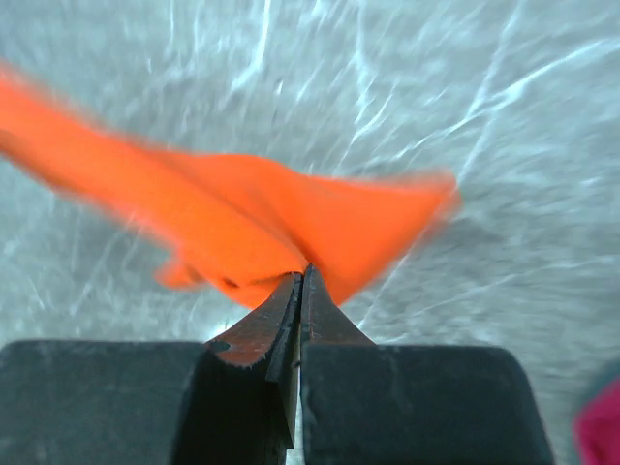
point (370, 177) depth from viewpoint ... 36.9 cm
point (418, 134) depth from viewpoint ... 36.3 cm
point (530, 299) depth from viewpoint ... 31.9 cm
